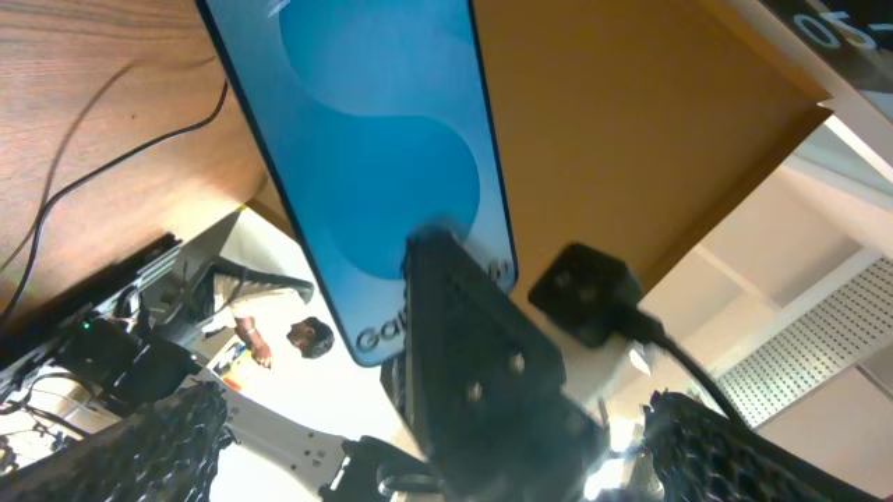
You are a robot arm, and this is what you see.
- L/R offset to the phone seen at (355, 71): Left: 3 centimeters.
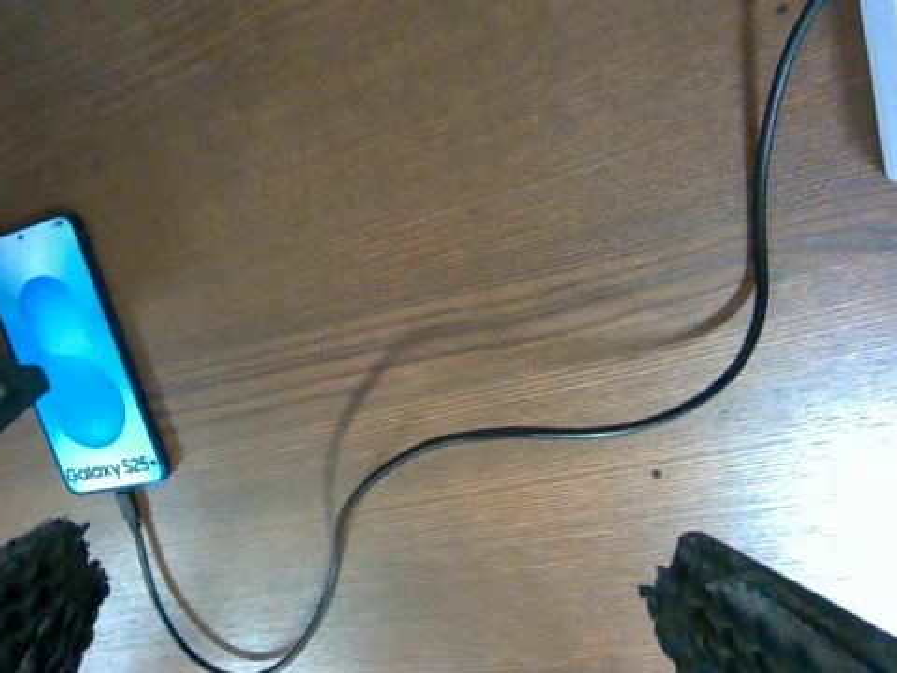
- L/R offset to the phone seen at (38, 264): Left: 19 centimeters.
